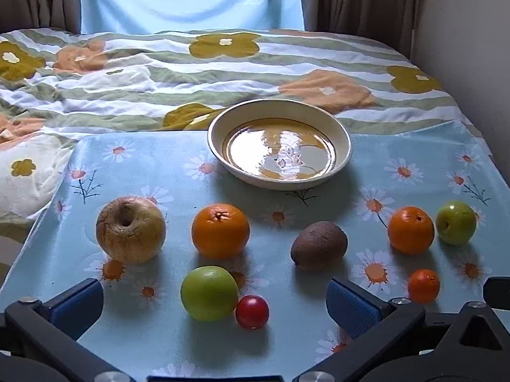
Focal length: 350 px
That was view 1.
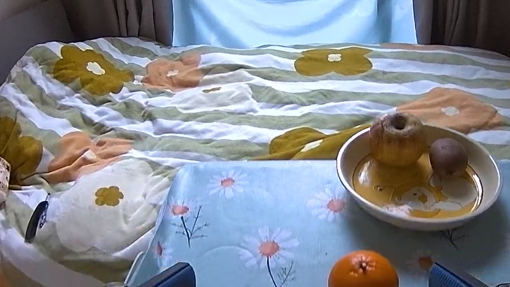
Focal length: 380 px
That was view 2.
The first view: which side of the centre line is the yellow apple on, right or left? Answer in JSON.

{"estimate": "left"}

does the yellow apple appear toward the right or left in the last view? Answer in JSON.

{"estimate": "right"}

